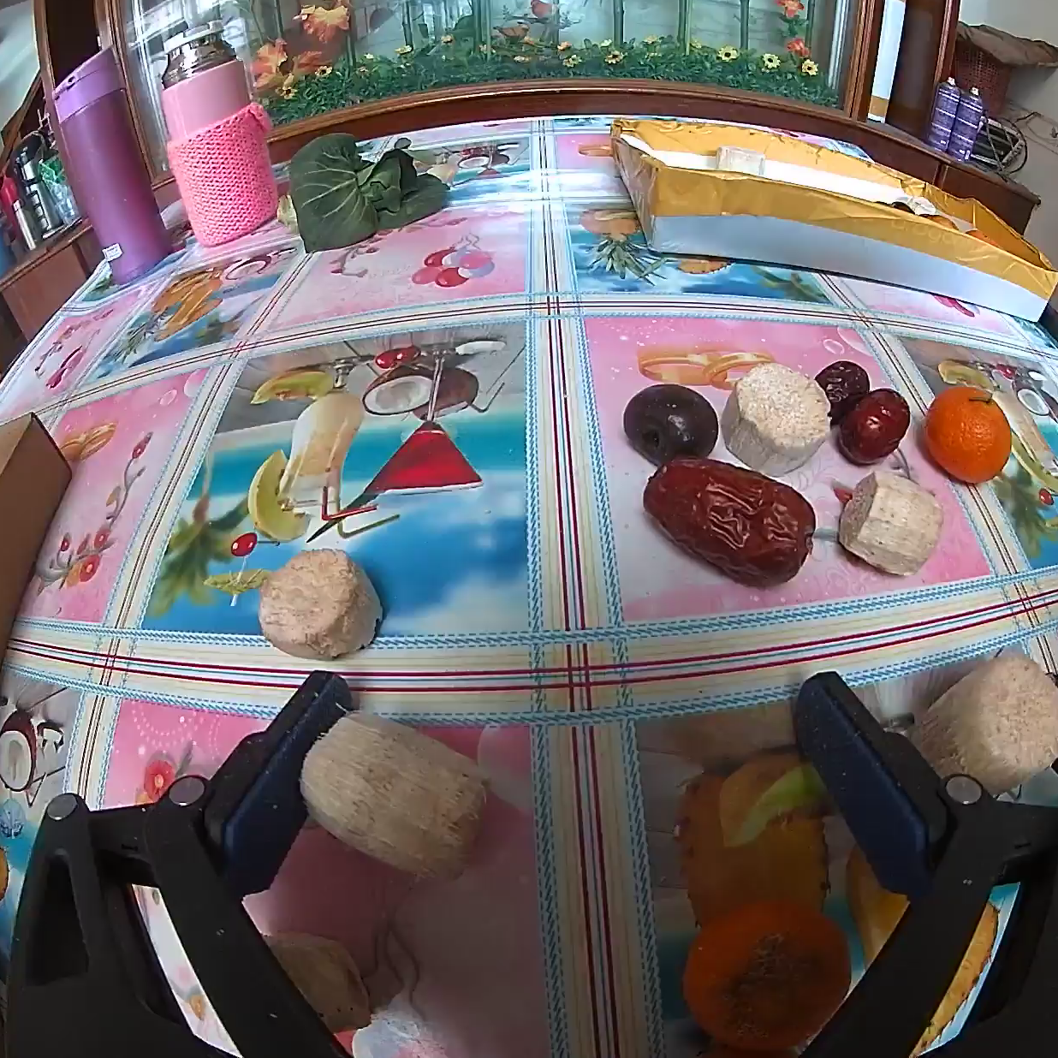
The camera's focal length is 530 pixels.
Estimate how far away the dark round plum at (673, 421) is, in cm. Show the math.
Actual size: about 2.7 cm
Edges: (624, 432), (716, 413)
Apparent size = sqrt((716 - 624)^2 + (432 - 413)^2) = 94 px
Distance from the camera = focal length * actual size / apparent size = 530 * 2.7 / 94 = 15.2 cm
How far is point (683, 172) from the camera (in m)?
0.196
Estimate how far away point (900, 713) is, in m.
0.108
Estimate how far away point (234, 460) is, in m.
0.159
